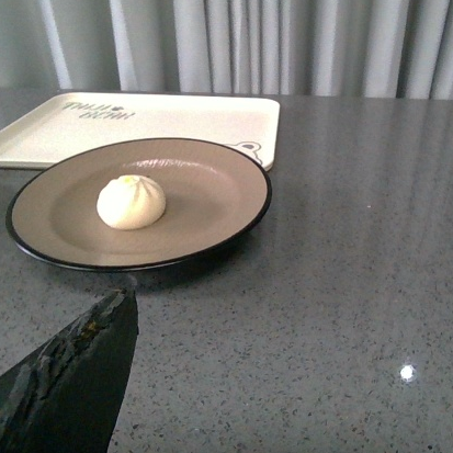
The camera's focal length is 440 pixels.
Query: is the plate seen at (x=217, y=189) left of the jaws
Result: Yes.
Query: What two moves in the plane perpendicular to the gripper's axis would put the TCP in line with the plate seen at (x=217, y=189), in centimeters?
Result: left 5.8, down 12.6
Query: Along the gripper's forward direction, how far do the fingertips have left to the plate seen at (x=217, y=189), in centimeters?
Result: 28.8
